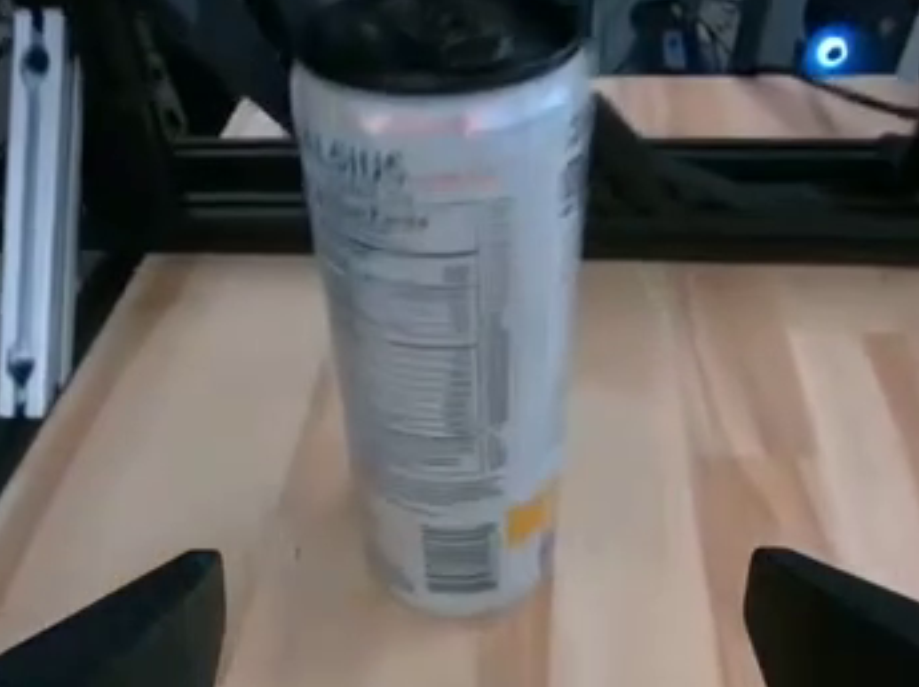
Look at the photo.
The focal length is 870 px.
### How far forward along the gripper's axis does the canned beverage located at <443, 67> sit relative to the gripper's fingertips?
roughly 2.6 inches

### lateral offset of the canned beverage located at <443, 67> from the gripper fingers?
left 0.3 inches

### What vertical jog, in the gripper frame, puts the fingertips in line with the canned beverage located at <443, 67>?
up 2.5 inches

